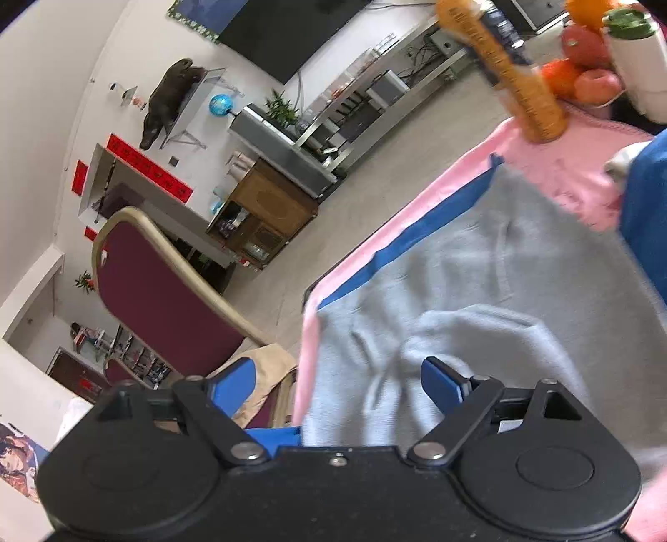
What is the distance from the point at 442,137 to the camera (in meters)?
1.519

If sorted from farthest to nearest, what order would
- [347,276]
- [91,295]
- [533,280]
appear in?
[91,295]
[347,276]
[533,280]

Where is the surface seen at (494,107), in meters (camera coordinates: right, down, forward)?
(0.795, -0.943, 1.272)

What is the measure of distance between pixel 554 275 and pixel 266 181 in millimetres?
2217

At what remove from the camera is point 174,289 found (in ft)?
1.997

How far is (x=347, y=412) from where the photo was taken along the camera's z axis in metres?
0.393

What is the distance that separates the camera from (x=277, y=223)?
2.417 meters

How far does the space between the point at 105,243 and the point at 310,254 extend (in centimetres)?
151.6

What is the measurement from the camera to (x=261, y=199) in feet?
7.484

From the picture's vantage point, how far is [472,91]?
1527 mm

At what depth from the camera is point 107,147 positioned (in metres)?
2.209

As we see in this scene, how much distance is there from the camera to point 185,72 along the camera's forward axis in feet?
5.480

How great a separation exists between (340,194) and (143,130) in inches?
68.79

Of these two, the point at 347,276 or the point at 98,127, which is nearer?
the point at 347,276

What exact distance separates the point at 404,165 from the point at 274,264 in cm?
137.7

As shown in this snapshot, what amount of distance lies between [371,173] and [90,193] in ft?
10.292

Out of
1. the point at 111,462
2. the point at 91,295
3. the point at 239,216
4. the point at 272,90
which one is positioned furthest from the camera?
the point at 91,295

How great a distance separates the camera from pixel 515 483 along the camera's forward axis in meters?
0.044

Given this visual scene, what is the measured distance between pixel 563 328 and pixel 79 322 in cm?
588.1

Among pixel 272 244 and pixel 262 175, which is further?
pixel 272 244

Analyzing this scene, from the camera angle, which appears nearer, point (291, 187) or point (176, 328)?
point (176, 328)

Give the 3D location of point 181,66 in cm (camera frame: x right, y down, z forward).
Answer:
(-117.6, -164.7, 164.0)

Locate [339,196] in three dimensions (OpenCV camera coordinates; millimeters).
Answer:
(-4, -688, 2232)
